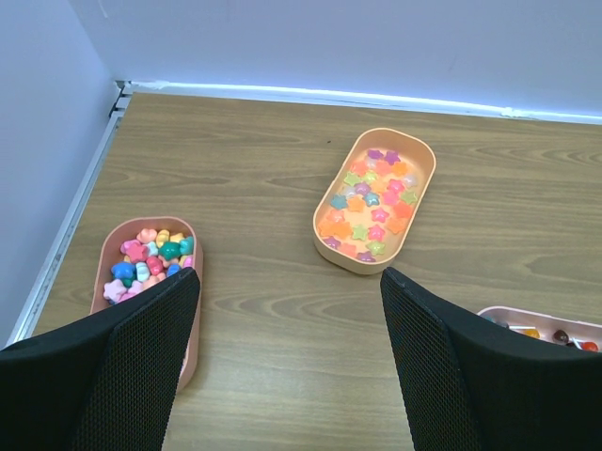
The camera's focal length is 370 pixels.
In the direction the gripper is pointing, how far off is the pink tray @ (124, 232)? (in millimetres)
For the fingertips to be even with the pink tray @ (124, 232), the arm must advance 181 mm.
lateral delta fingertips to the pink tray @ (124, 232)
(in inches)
Taken left-right from the claw, the pink tray @ (124, 232) is located 7.7 in to the left.
